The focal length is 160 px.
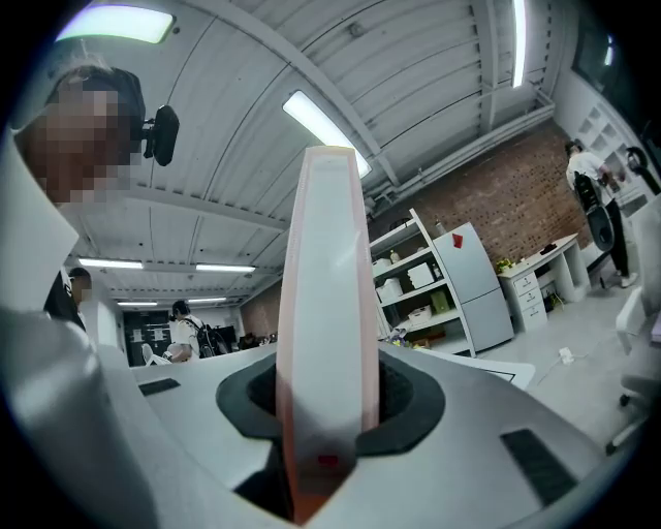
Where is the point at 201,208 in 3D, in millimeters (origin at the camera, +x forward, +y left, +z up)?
(1654, 1729, 732)

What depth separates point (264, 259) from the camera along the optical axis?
3.936 m

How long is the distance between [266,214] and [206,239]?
1285mm

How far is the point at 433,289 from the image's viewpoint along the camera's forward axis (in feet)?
6.479

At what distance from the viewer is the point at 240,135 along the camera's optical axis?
3.946 feet

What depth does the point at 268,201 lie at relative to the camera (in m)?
2.250

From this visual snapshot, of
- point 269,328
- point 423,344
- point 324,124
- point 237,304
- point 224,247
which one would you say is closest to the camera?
point 324,124

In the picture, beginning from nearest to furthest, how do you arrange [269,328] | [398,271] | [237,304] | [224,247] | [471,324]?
[471,324] → [398,271] → [224,247] → [269,328] → [237,304]

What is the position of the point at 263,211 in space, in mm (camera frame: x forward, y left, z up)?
(2402, 1135, 865)

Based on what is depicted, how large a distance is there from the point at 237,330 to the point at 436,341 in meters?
7.033

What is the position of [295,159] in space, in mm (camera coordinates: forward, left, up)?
(1732, 458, 1309)

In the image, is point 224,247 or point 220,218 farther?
point 224,247

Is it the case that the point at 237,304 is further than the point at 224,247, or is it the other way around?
the point at 237,304

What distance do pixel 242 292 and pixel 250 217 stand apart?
4.158m

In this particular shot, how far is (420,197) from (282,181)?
2327 millimetres

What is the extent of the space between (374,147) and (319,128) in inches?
34.04

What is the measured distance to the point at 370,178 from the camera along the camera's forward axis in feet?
7.886

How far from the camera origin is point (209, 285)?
4.299 m

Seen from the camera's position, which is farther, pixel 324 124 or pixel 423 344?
pixel 423 344

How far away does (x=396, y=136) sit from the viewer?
5.723 feet

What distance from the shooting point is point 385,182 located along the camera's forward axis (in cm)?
239.4

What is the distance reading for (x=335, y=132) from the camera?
120.3 cm

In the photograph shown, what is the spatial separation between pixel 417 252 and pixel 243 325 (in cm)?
763.0
